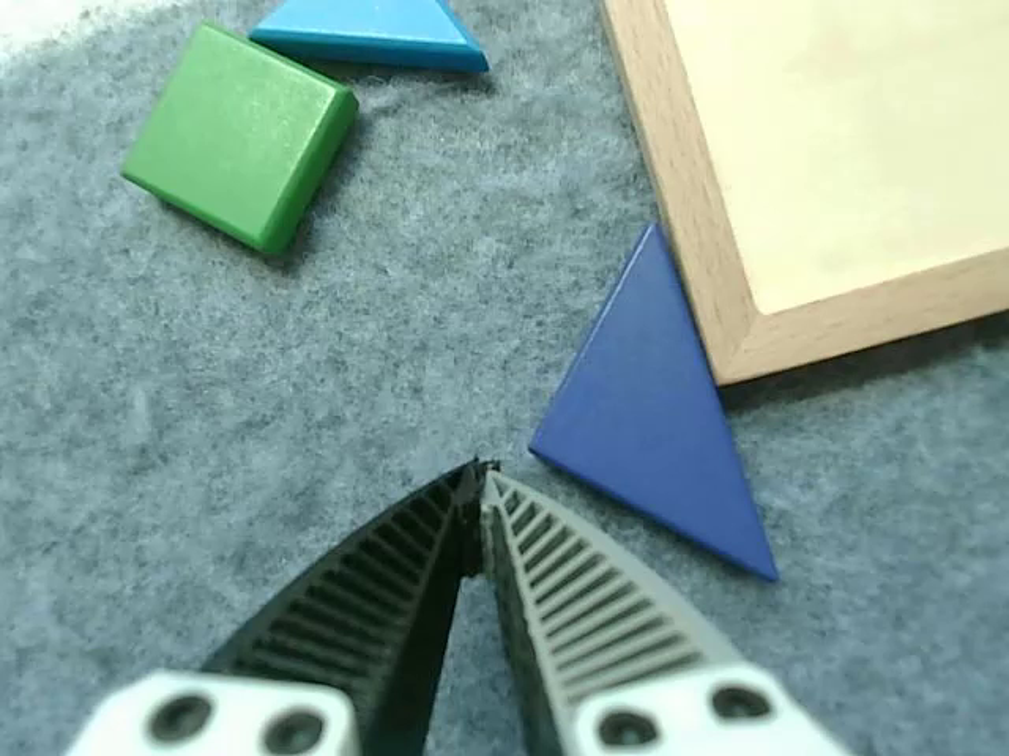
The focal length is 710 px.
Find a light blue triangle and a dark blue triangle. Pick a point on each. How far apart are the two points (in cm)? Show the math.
Light blue triangle: at (376, 32), depth ≈ 13.5 cm
Dark blue triangle: at (647, 410), depth ≈ 12.4 cm
Difference in the image plane ≈ 8.6 cm
Depth difference = 13.5 − 12.4 = 1.1 cm
Distance = √(difference in the image plane² + depth difference²) = √(8.6² + 1.1²) = 8.7 cm
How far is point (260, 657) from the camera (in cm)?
8.4
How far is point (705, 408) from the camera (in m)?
0.122
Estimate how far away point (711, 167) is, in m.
0.130
